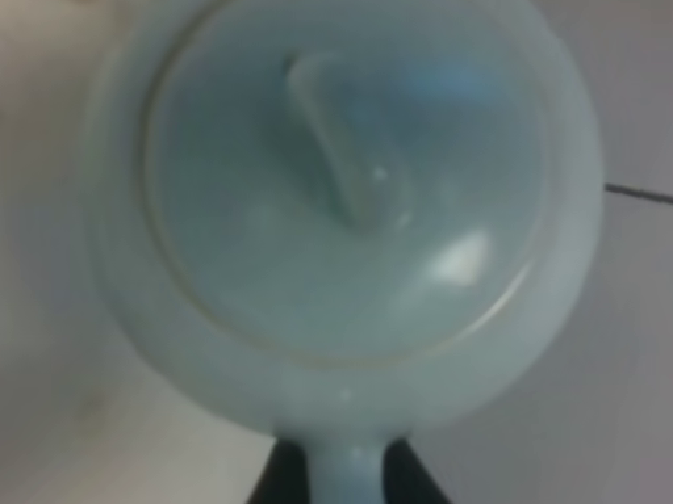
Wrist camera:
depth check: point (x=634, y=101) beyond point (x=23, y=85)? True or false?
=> True
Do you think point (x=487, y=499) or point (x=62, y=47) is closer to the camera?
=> point (x=62, y=47)
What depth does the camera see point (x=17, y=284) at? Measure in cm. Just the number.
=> 20.9
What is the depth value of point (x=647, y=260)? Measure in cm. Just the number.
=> 39.9
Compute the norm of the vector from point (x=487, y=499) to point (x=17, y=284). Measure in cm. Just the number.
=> 27.9
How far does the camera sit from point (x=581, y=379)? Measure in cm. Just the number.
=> 41.5
